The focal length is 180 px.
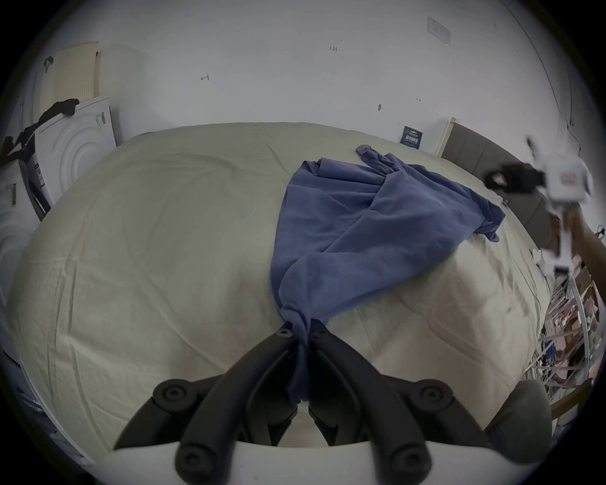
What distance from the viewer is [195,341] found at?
10.9cm

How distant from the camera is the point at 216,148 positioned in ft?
1.222

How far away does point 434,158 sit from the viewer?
0.784m

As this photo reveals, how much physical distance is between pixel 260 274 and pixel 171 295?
0.087 m

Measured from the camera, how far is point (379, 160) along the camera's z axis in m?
0.393

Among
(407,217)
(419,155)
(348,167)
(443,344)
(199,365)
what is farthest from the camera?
(419,155)

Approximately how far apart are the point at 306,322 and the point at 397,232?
0.150 meters

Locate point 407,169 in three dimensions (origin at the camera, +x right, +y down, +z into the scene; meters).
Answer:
(0.274, -0.195, 0.395)

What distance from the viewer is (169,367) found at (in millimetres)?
89

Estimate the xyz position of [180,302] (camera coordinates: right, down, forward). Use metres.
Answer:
(-0.106, 0.052, 0.126)

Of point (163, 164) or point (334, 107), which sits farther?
point (334, 107)

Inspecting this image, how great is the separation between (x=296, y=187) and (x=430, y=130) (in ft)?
4.372

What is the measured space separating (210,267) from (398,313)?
7.25 inches

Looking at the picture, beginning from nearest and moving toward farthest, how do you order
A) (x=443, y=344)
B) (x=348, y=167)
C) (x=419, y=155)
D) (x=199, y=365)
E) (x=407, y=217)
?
(x=199, y=365)
(x=443, y=344)
(x=407, y=217)
(x=348, y=167)
(x=419, y=155)

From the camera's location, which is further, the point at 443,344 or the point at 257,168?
the point at 257,168

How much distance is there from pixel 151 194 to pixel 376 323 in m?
0.355

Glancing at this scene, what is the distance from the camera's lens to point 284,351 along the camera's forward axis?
0.074 metres

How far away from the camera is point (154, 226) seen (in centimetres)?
17.7

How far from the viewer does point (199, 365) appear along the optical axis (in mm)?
97

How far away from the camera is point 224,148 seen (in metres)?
0.373

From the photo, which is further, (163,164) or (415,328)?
(163,164)

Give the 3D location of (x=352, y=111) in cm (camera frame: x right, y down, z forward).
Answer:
(27.6, -74.8, 81.6)

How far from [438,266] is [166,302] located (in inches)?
12.42
